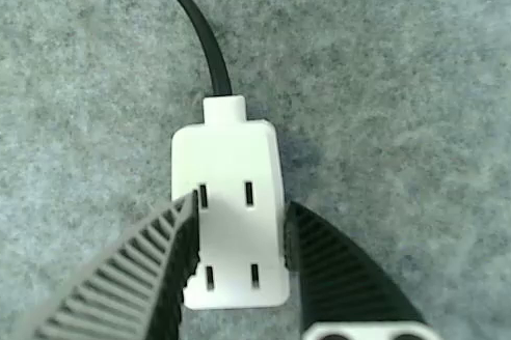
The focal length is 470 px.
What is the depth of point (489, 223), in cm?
14.9
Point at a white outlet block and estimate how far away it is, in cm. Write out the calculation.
Location: (229, 154)
Edges: (221, 97), (235, 308)
Size in the image = √((235 - 221)² + (308 - 97)²) = 211 px
Actual size ≈ 5.5 cm
Distance from the camera = focal length · actual size / size in the image = 470 · 5.5 / 211 = 12.3 cm
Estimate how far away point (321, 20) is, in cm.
13.9
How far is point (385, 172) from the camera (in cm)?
14.4
